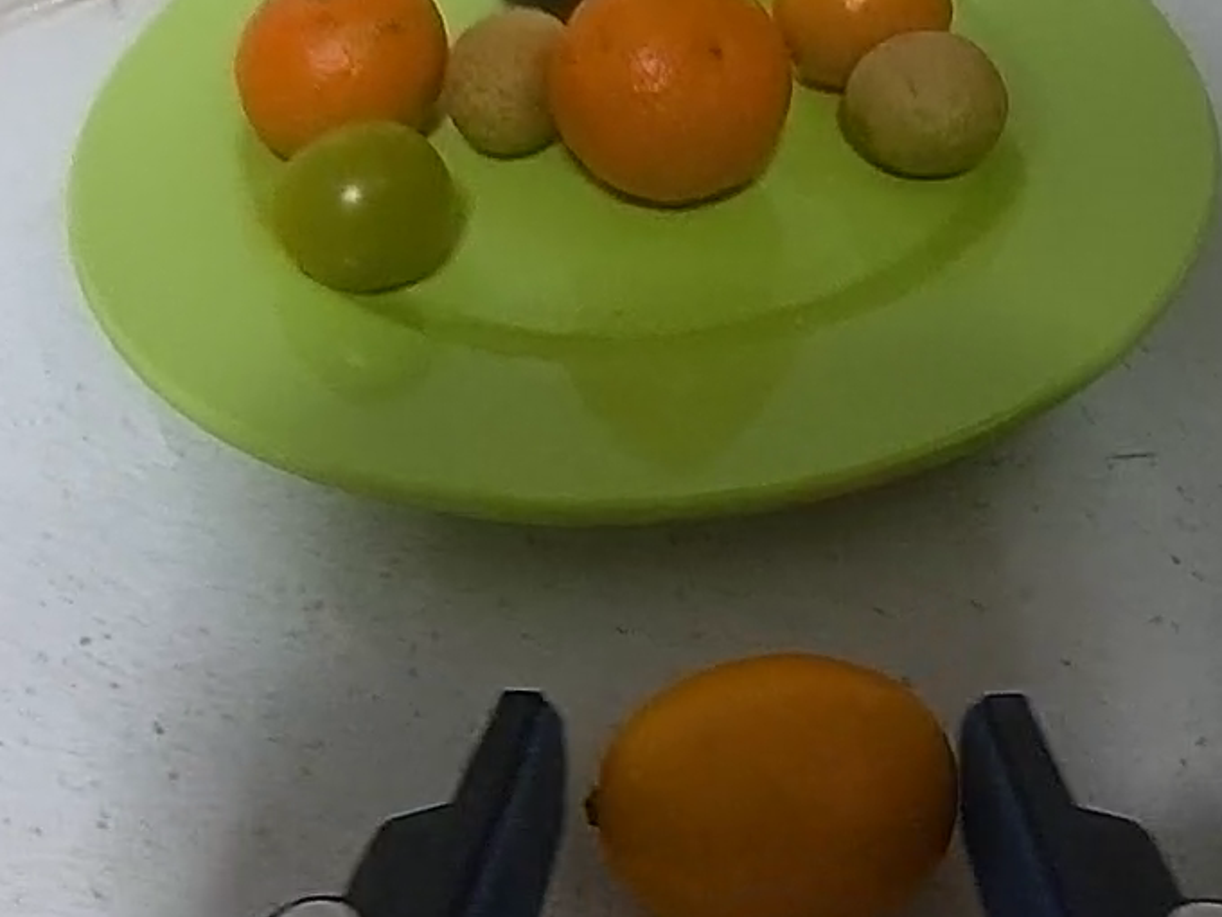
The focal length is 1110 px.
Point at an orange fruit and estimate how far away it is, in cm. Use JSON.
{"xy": [667, 76], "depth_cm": 16.5}
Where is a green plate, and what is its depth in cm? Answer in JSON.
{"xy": [838, 328], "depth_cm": 16.2}
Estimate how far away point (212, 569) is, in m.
0.14
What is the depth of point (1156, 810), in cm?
12.8
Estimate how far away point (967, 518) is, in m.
0.15
